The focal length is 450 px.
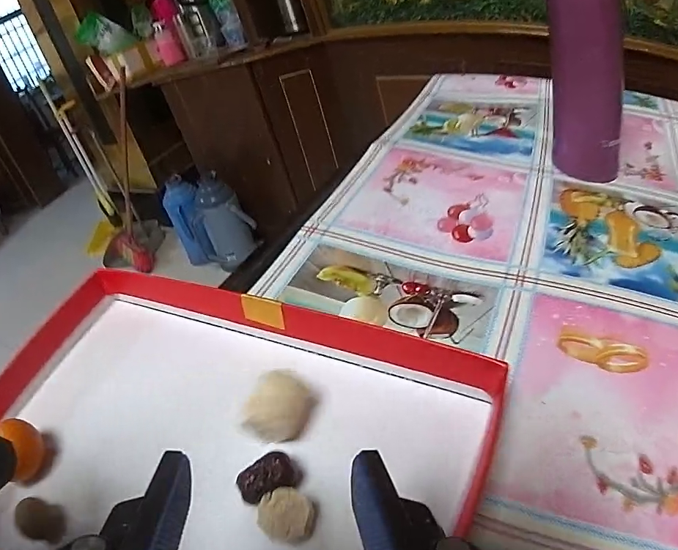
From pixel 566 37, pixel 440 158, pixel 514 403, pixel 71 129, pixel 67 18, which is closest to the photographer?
pixel 514 403

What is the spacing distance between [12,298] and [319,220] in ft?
8.09

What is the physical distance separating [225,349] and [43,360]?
0.419 ft

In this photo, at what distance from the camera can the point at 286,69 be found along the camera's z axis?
4.325 feet

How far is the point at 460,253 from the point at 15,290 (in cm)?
260.9

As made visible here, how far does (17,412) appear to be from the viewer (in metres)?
0.22

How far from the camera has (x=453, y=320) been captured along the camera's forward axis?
0.817ft

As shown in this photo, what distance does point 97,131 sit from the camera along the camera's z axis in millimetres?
1862

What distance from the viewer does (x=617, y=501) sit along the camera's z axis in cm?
14.9

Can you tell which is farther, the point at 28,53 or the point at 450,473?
the point at 28,53

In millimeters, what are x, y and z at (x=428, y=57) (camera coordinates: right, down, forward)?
(272, -629, 1177)

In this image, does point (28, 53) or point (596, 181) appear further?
point (28, 53)

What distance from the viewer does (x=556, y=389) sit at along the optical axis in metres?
0.20

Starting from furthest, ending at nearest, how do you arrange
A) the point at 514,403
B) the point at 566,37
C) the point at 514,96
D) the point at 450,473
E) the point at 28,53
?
the point at 28,53 > the point at 514,96 > the point at 566,37 > the point at 514,403 > the point at 450,473

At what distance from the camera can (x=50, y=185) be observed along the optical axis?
3130mm

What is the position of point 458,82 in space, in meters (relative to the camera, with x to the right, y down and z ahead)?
(0.158, -0.249, 0.529)

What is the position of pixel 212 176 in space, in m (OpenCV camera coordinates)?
(-0.433, -0.361, 1.536)

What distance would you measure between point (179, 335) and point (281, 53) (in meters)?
1.26

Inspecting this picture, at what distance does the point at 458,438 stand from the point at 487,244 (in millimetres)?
151

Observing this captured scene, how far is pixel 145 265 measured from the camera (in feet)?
6.02

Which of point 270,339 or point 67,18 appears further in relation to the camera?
point 67,18

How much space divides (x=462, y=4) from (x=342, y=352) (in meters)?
1.22

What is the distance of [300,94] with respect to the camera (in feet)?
4.51
